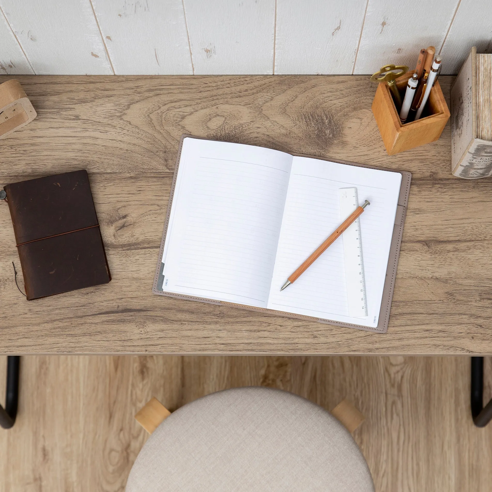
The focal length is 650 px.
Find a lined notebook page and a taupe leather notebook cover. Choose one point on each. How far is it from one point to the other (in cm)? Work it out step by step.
Lined notebook page: at (319, 225), depth ≈ 76.2 cm
Taupe leather notebook cover: at (390, 262), depth ≈ 75.3 cm
Gap across the image ≈ 9.2 cm
Depth gap = 76.2 - 75.3 = 0.9 cm
Total distance = √(gap across the image² + depth gap²) = √(9.2² + 0.9²) = 9.2 cm
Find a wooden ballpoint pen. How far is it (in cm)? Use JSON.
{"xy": [325, 244], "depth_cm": 75.1}
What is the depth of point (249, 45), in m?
0.774
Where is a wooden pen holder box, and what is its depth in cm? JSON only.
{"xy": [413, 128], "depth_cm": 73.7}
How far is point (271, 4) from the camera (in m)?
0.722
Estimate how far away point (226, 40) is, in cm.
76.6
